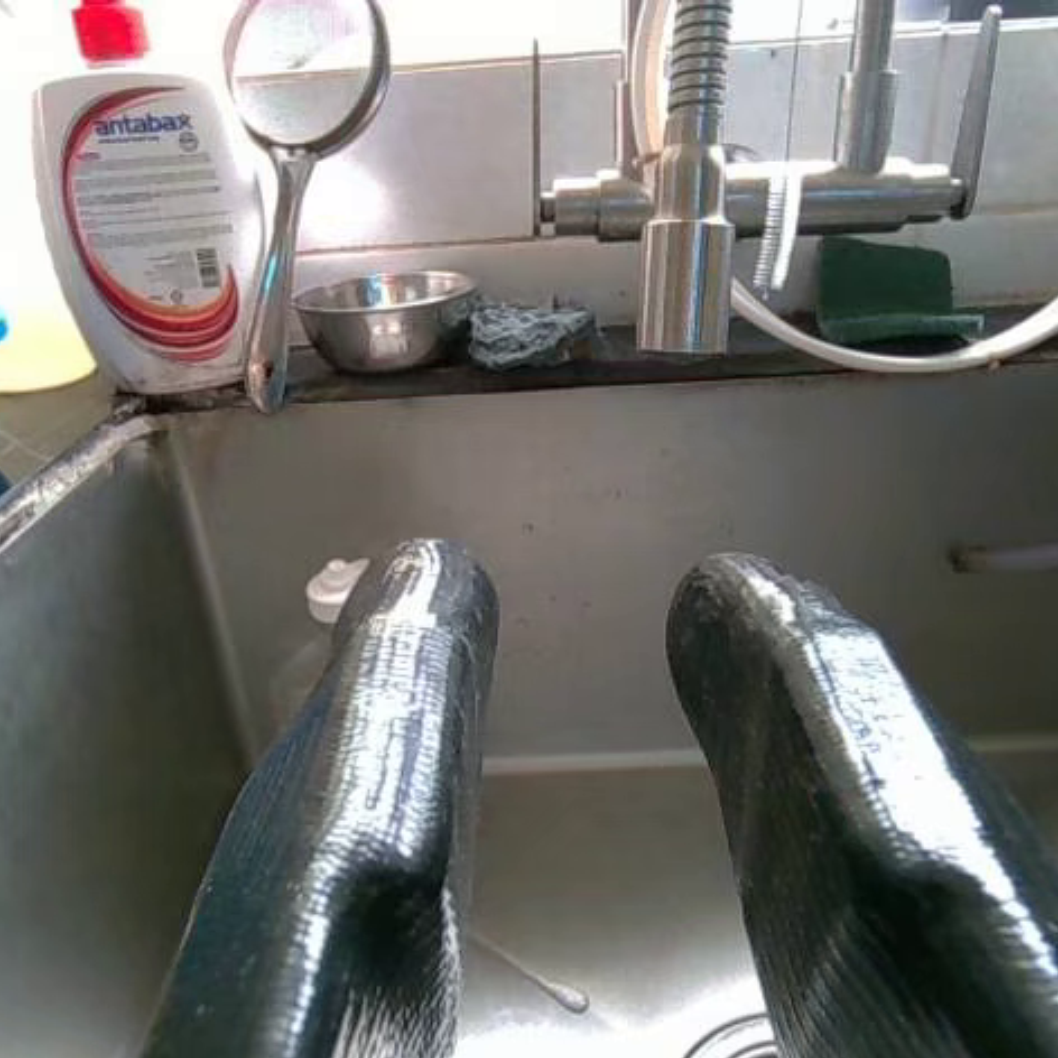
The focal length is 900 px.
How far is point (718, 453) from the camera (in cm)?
42.5
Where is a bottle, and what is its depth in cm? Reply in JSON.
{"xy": [149, 196], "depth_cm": 37.5}
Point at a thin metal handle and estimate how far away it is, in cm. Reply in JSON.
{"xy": [267, 341], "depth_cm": 40.7}
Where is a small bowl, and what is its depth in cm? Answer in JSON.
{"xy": [382, 323], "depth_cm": 40.1}
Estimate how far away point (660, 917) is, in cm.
42.4
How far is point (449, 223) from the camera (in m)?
0.430
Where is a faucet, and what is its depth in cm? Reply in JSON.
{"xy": [707, 200], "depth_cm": 22.2}
